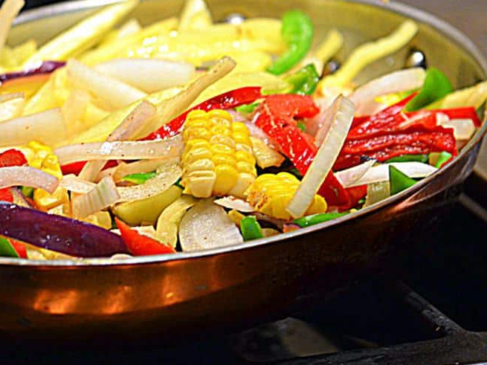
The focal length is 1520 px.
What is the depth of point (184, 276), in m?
0.552
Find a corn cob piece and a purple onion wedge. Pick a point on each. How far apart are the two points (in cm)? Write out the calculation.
Corn cob piece: at (216, 155), depth: about 61.3 cm
Purple onion wedge: at (45, 230), depth: about 57.3 cm
Offset in the image plane: about 7.1 cm
Depth offset = 61.3 - 57.3 = 4.0 cm
Distance = sqrt(offset in the image plane^2 + depth offset^2) = sqrt(7.1^2 + 4.0^2) = 8.1 cm
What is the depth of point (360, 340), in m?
0.690
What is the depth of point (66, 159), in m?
0.648
